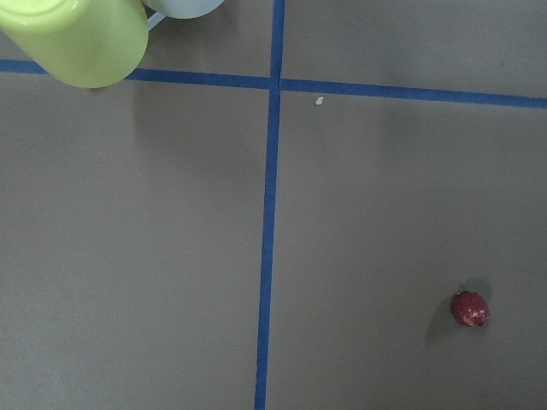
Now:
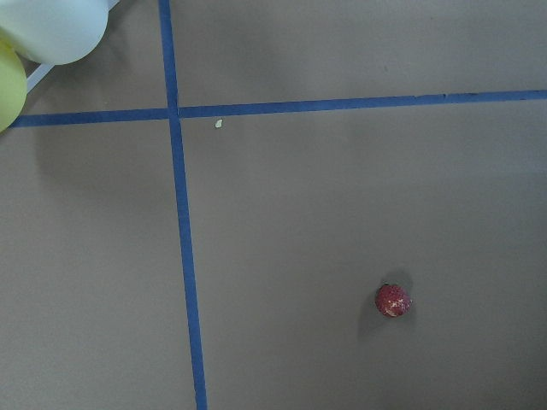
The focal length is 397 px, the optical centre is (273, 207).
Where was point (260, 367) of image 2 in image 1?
[323, 354]
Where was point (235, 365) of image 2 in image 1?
[299, 348]
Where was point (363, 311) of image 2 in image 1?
[436, 315]
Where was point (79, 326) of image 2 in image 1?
[153, 287]
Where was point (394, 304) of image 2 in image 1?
[475, 314]
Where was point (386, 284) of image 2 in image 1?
[466, 291]
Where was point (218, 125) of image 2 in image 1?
[318, 103]
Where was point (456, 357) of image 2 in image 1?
[523, 376]
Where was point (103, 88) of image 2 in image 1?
[208, 49]
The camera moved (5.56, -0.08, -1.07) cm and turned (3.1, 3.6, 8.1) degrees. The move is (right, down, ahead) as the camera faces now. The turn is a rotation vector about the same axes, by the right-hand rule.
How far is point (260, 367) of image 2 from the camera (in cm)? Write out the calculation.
Match in image 1: (323, 354)
Lens distortion: small
With the camera's turn undone = (323, 354) rotated by (-3.1, -3.6, -8.1) degrees = (321, 371)
Parallax in x = 321 - 260 = 61 px
Pixels from centre = 321 - 273 = 48 px
Depth = (focal length × move right - pixels from centre × move ahead) / parallax = (397 × 5.56 - 48 × (-1.07)) / 61 = (2207.32 - (-51.36)) / 61 = 2258.68 / 61 = 37.0 cm
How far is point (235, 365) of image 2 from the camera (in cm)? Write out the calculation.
Match in image 1: (299, 348)
Lens distortion: small
With the camera's turn undone = (299, 348) rotated by (-3.1, -3.6, -8.1) degrees = (296, 369)
Parallax in x = 296 - 235 = 61 px
Pixels from centre = 296 - 273 = 23 px
Depth = (focal length × move right - pixels from centre × move ahead) / parallax = (397 × 5.56 - 23 × (-1.07)) / 61 = (2207.32 - (-24.61)) / 61 = 2231.93 / 61 = 36.6 cm
